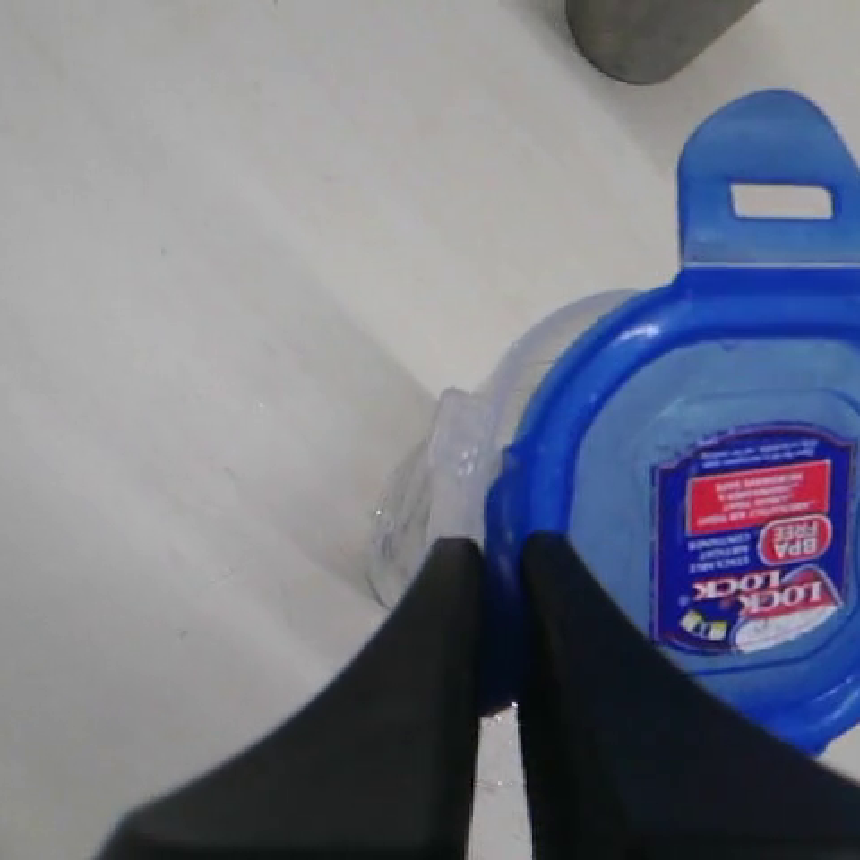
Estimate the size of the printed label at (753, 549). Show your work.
Actual span ≈ 3.6 cm
Edge pixels: (753, 429), (753, 651)
Apparent span = 651 − 429 = 222 px
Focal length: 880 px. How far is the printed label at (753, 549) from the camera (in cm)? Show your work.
Distance from the camera = focal length × actual span / apparent span = 880 × 3.6 / 222 = 14.3 cm
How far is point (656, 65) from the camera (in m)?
0.36
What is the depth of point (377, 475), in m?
0.32
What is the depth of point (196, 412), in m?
0.31
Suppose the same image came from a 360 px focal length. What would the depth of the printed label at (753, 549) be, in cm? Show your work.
Distance from the camera = focal length × actual span / apparent span = 360 × 3.6 / 222 = 5.8 cm
